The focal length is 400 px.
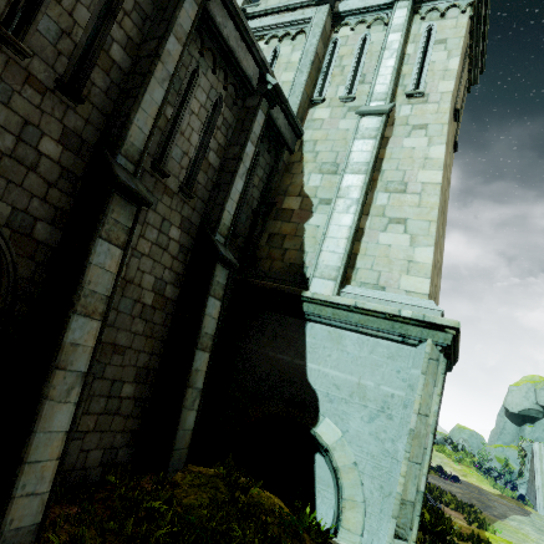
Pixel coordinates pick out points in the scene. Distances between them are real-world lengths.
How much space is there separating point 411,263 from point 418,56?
6.50m

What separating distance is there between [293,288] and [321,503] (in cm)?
471

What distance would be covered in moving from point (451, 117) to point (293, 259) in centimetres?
608

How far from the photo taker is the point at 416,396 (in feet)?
27.6

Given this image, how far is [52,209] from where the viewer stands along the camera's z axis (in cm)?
564

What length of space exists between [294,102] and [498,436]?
127ft

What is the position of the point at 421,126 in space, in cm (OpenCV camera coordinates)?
(399, -397, 1110)

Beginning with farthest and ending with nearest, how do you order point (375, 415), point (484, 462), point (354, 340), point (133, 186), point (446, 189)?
point (484, 462)
point (446, 189)
point (354, 340)
point (375, 415)
point (133, 186)

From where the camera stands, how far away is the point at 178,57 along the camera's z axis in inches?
274

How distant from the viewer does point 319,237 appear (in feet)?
35.8

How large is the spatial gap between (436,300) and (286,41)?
10266 mm

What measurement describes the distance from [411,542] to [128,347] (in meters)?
6.41

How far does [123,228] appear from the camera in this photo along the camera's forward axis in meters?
6.05

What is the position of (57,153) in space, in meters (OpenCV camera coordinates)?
(-3.23, -1.79, 5.61)

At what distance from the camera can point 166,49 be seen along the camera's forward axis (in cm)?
664

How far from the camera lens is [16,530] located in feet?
15.8

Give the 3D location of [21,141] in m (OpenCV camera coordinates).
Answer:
(-3.46, -1.81, 5.09)

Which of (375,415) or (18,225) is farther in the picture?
(375,415)

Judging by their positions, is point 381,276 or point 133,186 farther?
point 381,276

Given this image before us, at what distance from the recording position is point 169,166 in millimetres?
7873

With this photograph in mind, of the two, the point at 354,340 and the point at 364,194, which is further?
the point at 364,194

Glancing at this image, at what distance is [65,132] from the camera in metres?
5.69

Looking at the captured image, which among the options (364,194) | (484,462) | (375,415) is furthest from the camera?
(484,462)
